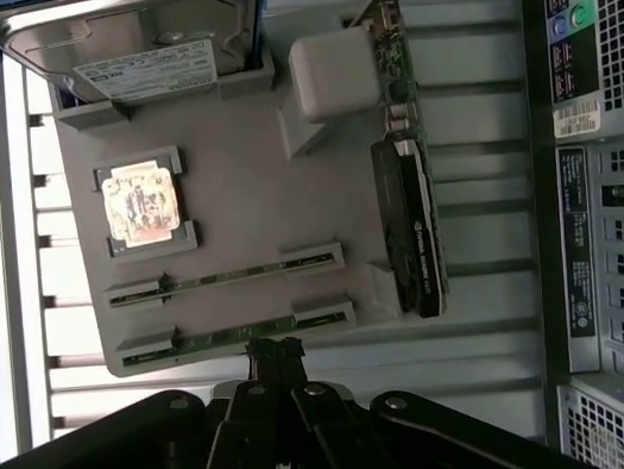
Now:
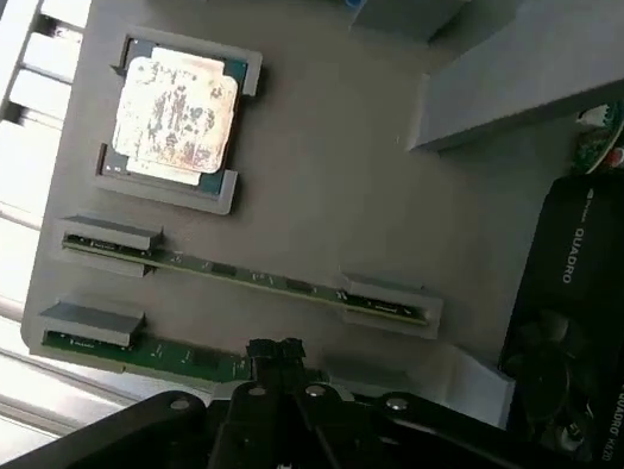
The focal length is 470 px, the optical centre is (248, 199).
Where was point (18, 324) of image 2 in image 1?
[104, 366]
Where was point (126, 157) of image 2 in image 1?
[124, 240]
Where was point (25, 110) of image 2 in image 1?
[50, 236]
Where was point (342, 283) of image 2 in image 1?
[280, 257]
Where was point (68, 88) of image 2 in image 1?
[71, 213]
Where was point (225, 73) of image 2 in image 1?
[159, 166]
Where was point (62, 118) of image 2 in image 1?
[75, 232]
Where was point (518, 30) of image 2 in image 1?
[294, 93]
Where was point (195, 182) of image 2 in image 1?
[170, 237]
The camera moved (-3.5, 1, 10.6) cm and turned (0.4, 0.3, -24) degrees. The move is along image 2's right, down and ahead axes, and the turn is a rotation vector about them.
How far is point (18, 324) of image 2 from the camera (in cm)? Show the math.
Same point in image 1: (104, 366)
Lens distortion: small
With the camera's turn undone = (104, 366) rotated by (-0.4, -0.3, 24) degrees = (45, 296)
Disparity in y = 296 - 324 = -28 px
Pixels from centre = 296 - 199 = 97 px
Depth = (focal length * move down - pixels from centre * move ahead) / disparity = (470 * 1 - 97 * 10.6) / (-28) = (470 - 1028.2) / (-28) = -558.2 / (-28) = 19.9 cm
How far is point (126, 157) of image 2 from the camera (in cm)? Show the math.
Same point in image 1: (124, 240)
Lens distortion: small
With the camera's turn undone = (124, 240) rotated by (-0.4, -0.3, 24) degrees = (115, 189)
Disparity in y = 189 - 157 = 32 px
Pixels from centre = 189 - 199 = -10 px
Depth = (focal length * move down - pixels from centre * move ahead) / disparity = (470 * 1 - (-10) * 10.6) / 32 = (470 - (-106)) / 32 = 576 / 32 = 18.0 cm
